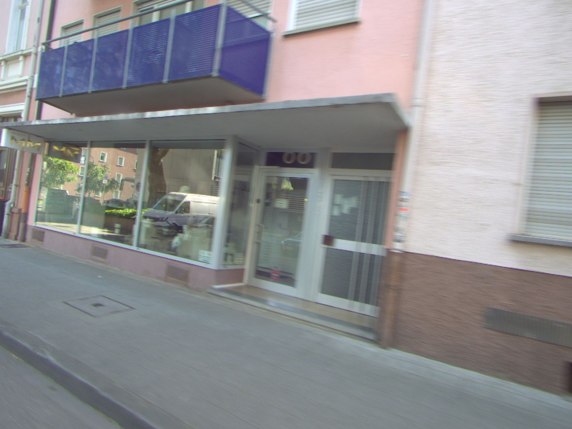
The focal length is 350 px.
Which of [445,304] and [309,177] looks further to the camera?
[309,177]

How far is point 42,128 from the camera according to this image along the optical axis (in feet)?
24.6

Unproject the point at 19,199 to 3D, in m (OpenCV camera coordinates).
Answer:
(-7.23, -0.39, 9.42)

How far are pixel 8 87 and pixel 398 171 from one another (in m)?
11.3

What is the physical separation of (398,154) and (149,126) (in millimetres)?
4052

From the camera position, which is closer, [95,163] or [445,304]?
[445,304]

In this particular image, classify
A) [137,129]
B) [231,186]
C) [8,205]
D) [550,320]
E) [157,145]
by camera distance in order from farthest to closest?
[8,205] → [157,145] → [137,129] → [231,186] → [550,320]

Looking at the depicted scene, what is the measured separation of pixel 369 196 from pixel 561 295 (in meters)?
2.58

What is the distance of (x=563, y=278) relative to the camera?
11.5 ft

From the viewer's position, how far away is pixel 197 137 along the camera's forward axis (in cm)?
619

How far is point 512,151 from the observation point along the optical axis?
3.88 m

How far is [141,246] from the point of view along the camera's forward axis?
6912 mm

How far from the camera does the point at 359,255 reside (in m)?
5.42

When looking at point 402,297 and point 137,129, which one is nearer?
point 402,297

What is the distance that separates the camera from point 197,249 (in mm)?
6784

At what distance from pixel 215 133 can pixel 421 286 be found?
3.86m

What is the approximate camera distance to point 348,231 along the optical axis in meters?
5.51

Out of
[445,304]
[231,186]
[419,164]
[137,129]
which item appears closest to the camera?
[445,304]

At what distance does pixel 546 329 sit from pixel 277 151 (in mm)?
4493

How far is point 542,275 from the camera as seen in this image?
11.8ft

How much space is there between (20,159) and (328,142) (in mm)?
8792

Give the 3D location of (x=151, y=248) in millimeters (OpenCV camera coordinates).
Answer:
(-2858, 699, 7423)

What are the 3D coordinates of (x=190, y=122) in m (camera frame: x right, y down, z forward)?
(-1.45, -1.35, 5.37)
